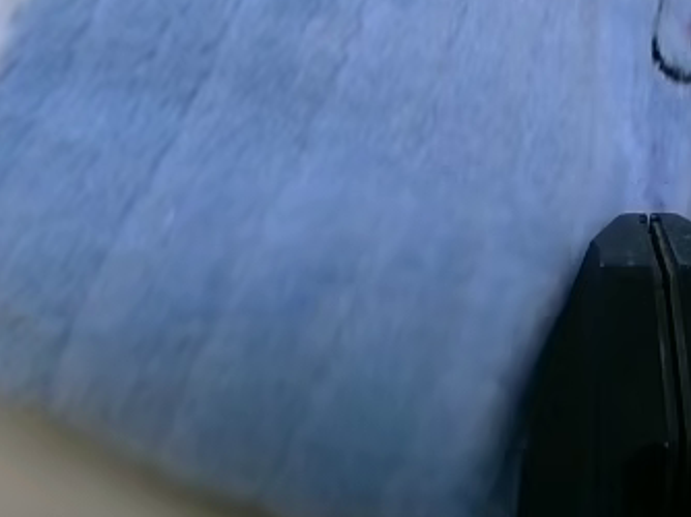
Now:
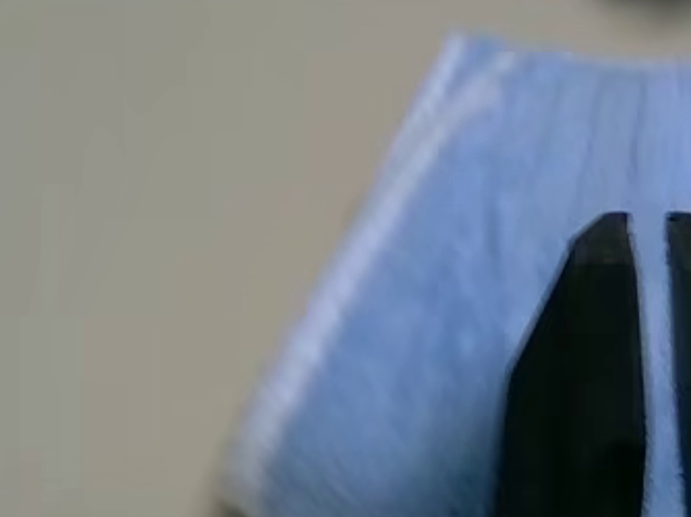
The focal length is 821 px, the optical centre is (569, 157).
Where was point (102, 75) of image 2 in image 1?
out of view
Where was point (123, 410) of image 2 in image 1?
out of view
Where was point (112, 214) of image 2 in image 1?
out of view
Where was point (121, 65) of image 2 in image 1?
out of view
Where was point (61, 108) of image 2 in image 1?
out of view
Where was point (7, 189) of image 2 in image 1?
out of view
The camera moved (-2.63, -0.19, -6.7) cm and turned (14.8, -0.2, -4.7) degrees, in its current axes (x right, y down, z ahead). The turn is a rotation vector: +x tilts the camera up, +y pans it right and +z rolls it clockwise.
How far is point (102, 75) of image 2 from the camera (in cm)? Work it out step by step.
Same point in image 1: out of view, so can't triangulate
Estimated depth ≈ 26.5 cm
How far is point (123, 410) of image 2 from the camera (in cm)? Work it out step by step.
Same point in image 1: out of view, so can't triangulate
Estimated depth ≈ 17.7 cm
